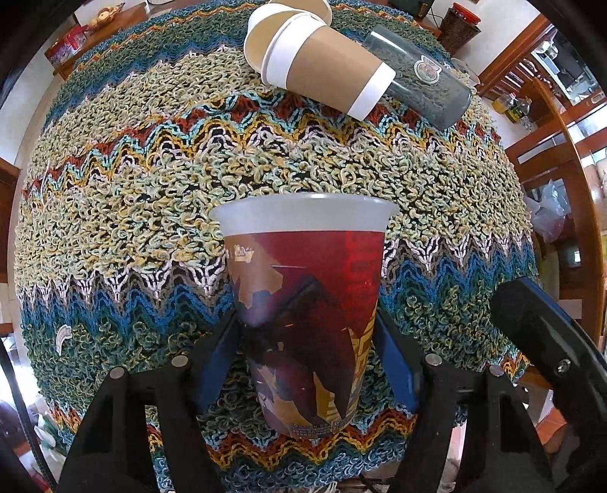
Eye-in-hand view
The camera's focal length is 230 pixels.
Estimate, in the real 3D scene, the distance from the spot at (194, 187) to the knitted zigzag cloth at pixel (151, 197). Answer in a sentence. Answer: From the spot at (194, 187) to the knitted zigzag cloth at pixel (151, 197) it is 35 mm.
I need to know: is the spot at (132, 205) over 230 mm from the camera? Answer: No.
